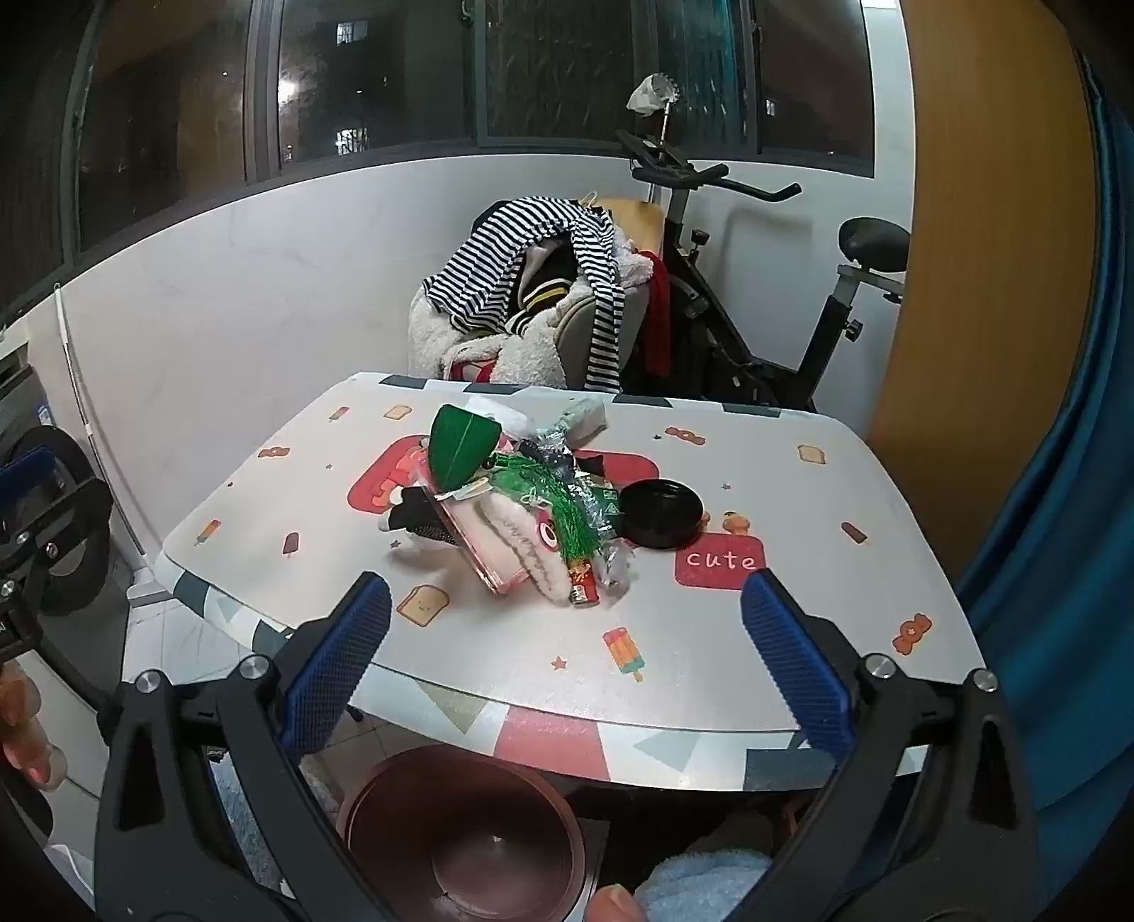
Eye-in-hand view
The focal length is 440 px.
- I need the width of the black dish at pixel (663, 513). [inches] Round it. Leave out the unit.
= 3
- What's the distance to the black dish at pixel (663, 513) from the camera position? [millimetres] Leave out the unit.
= 441
